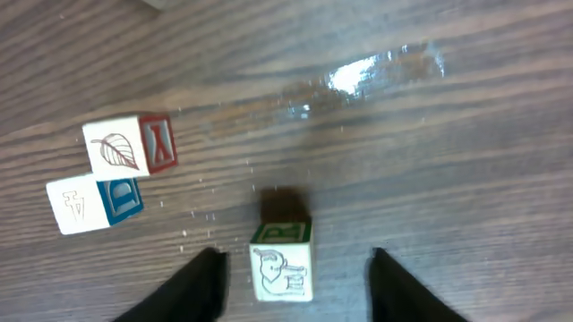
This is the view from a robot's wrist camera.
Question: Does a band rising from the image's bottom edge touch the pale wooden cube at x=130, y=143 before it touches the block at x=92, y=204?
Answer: no

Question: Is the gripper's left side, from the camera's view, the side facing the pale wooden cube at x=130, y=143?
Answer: yes

